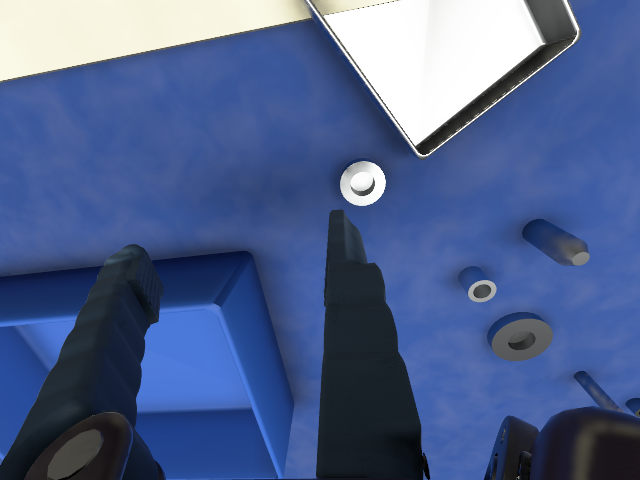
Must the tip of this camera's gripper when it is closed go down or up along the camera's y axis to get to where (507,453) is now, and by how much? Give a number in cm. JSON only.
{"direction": "down", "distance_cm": 3.8}

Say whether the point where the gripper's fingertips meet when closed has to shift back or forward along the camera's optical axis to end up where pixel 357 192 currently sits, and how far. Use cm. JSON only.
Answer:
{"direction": "forward", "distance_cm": 8.2}

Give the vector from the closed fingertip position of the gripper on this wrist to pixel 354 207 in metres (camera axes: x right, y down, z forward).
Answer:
(0.028, -0.030, 0.097)

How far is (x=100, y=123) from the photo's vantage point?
270 mm

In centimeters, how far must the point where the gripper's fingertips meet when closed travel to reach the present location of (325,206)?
10.3

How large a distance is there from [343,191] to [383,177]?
0.039 metres

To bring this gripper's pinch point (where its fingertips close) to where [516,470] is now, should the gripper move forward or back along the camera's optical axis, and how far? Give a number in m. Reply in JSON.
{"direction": "back", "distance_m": 0.150}

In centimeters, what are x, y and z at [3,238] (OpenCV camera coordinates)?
(-37.6, -0.2, 33.3)

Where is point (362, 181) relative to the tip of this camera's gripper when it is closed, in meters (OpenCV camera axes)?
(0.034, -0.054, 0.085)

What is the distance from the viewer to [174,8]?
0.223 metres

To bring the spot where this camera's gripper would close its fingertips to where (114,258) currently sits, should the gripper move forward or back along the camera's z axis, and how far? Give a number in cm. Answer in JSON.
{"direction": "back", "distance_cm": 2.8}

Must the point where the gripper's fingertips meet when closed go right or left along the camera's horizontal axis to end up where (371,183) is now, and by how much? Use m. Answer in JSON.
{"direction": "right", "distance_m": 0.043}

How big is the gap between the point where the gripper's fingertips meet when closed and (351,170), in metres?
0.090

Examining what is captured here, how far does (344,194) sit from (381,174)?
0.038m

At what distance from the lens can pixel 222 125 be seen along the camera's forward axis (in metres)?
0.264

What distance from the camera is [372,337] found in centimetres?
8.1

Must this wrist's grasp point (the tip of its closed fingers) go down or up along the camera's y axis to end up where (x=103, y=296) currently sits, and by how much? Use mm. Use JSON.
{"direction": "down", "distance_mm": 30}

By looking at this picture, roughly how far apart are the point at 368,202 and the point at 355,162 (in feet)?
0.130

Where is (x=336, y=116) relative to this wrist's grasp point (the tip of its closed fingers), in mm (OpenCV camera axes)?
(7, -108, 61)

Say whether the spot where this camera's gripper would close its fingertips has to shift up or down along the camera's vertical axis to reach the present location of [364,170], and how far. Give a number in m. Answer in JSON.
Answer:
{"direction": "up", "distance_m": 0.060}
